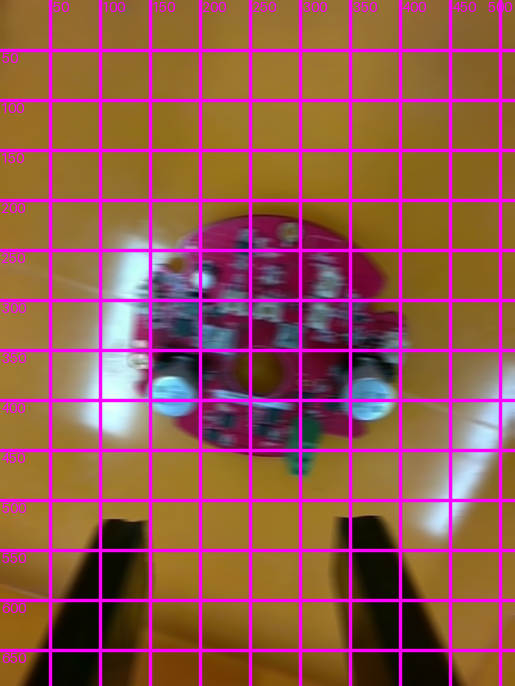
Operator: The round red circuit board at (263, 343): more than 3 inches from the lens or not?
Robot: Yep.
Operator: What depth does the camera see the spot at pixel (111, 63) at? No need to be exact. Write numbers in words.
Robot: Five inches.
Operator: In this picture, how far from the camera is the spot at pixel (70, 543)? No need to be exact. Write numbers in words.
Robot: Seven inches.
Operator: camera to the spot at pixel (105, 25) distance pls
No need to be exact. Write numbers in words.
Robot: Five inches.
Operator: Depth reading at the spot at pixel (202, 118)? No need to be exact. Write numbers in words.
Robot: Five inches.
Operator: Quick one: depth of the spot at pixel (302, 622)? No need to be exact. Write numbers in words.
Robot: Seven inches.
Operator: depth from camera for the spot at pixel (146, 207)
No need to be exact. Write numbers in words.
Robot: Six inches.
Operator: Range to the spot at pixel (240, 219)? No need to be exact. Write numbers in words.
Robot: Five inches.
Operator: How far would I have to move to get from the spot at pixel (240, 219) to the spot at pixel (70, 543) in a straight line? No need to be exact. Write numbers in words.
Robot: Six inches.
